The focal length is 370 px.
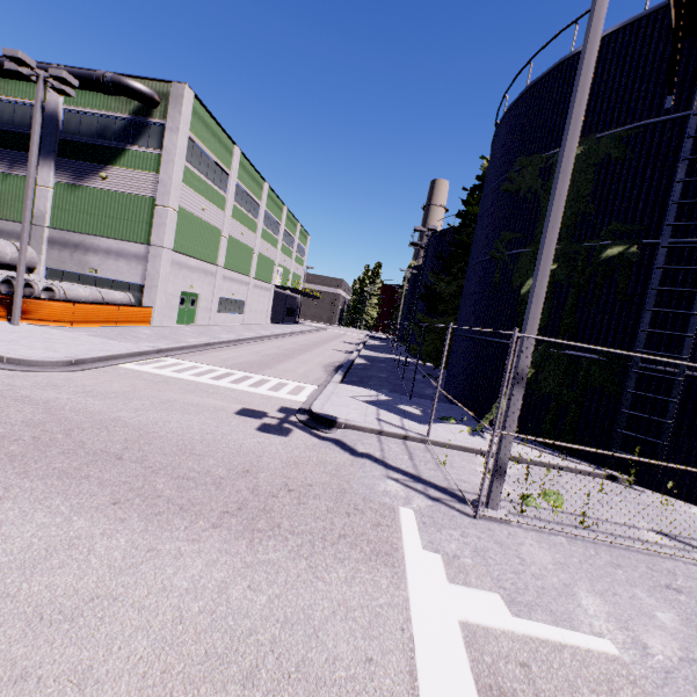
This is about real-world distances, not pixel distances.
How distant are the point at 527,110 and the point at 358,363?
16394 millimetres

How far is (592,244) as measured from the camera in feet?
33.7

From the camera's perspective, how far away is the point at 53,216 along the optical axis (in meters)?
24.2

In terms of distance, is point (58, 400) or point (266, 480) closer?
point (266, 480)

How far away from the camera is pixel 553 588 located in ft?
15.2

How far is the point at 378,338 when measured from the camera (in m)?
62.6

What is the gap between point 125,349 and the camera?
1421 cm

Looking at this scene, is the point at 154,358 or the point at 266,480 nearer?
the point at 266,480

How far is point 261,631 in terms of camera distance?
347 centimetres

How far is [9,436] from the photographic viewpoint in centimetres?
637

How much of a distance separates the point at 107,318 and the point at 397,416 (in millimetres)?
17186

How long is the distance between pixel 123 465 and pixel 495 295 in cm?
1225

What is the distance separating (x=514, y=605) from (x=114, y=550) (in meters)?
4.61

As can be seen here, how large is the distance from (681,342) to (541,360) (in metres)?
3.12

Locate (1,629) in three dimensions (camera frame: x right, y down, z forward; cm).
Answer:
(-284, 230, 309)

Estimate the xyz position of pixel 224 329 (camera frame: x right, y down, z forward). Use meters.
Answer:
(-10.34, -1.56, 31.10)

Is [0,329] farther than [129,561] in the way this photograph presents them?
Yes

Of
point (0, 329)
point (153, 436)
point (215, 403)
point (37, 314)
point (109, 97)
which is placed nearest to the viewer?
point (153, 436)

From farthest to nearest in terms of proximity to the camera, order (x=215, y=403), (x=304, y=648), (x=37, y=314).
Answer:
(x=37, y=314) → (x=215, y=403) → (x=304, y=648)

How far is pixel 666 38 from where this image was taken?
367 inches

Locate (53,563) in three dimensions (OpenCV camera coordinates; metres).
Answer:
(-3.02, 2.20, 3.86)

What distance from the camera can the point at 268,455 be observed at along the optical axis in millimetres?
7454

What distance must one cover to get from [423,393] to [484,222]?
25.7ft
